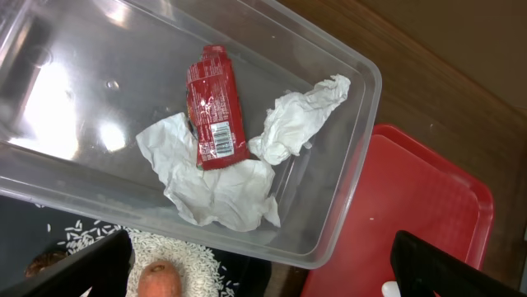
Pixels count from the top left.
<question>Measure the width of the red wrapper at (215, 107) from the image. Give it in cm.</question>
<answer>4.9 cm</answer>
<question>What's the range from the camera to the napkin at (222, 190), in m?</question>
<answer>0.263 m</answer>
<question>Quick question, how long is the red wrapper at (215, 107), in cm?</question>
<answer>11.7 cm</answer>
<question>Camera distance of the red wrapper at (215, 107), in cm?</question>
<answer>24.9 cm</answer>
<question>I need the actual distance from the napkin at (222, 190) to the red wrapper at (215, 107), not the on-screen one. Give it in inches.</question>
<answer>3.2 in</answer>
